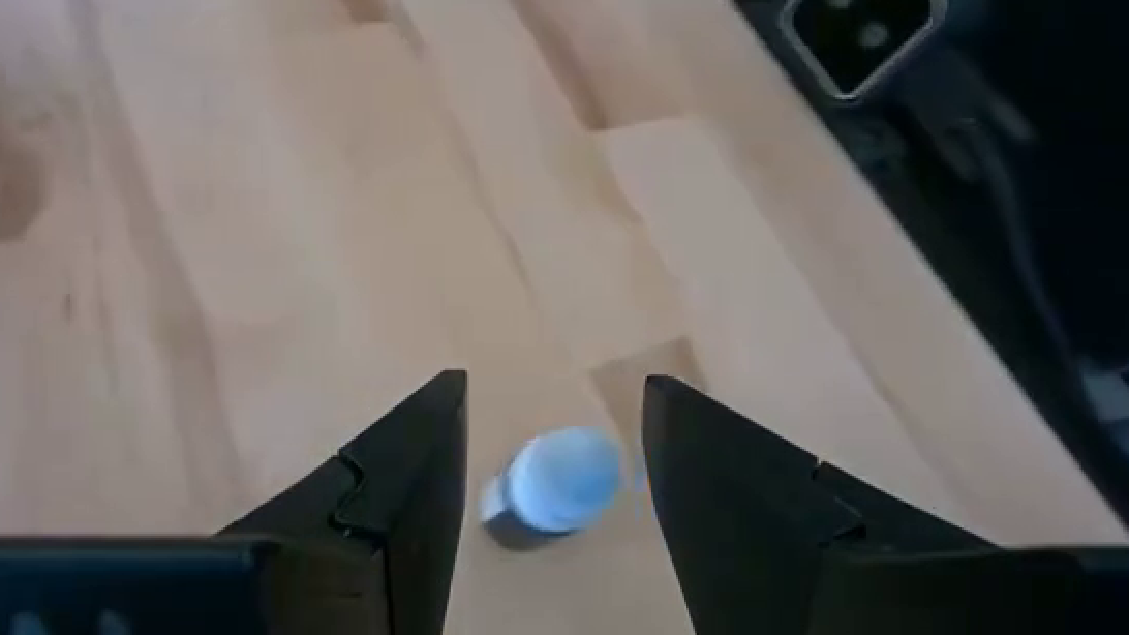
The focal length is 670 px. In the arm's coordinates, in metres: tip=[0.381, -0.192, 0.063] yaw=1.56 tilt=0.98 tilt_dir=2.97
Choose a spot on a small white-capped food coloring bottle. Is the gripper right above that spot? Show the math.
Small white-capped food coloring bottle: pixel (553, 485)
Spot straight below the gripper: (547, 437)
Offset right in the image ≈ 0.001 m
Offset up in the image ≈ -0.008 m
Image right, in the arm's axes = (cos(yaw), sin(yaw)) = (cos(1.56), sin(1.56)) = (0.011, 1.000)
Image up, in the arm's axes = (-sin(yaw), cos(yaw)) = (-1.000, 0.011)
Move = offset right × image right + offset up × image up = 0.001 × (0.011, 1.000) + (-0.008) × (-1.000, 0.011) = (0.008, 0.001) m
Goal = tip + move = (0.381, -0.192) + (0.008, 0.001) = (0.389, -0.191) m
Length of the move = √(0.008² + 0.001²) = 0.008 m
Lined up (within 0.02 m)? 0.008 < 0.02, so yes
